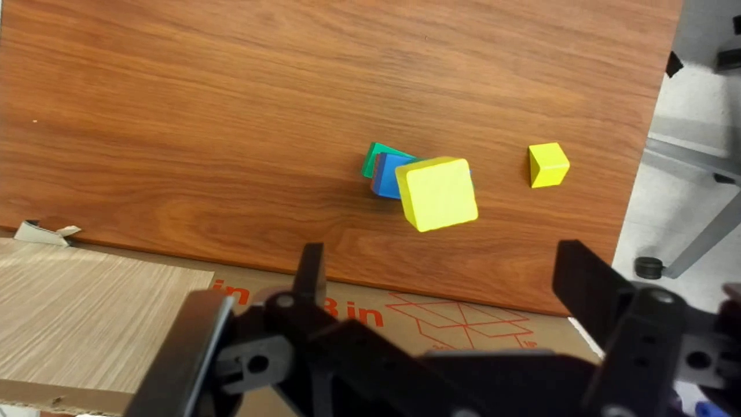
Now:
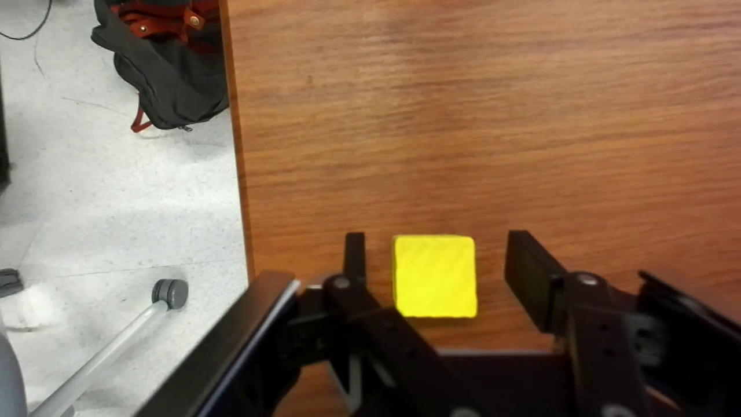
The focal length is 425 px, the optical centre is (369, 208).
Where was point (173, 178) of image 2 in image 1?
hidden
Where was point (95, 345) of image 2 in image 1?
out of view
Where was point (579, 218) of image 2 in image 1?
[182, 116]
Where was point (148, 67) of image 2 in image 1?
out of view
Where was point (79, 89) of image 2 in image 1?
out of view
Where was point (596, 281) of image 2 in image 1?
on the gripper
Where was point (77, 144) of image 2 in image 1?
out of view
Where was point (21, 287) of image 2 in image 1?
out of view
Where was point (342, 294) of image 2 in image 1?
on the gripper
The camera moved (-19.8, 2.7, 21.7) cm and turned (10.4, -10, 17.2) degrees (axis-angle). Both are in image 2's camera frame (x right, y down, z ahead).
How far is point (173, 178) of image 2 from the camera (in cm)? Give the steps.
In image 1: hidden, so can't triangulate
Estimated depth ≈ 95.4 cm
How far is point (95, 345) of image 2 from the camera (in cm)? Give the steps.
In image 1: out of view, so can't triangulate
Estimated depth ≈ 96.0 cm
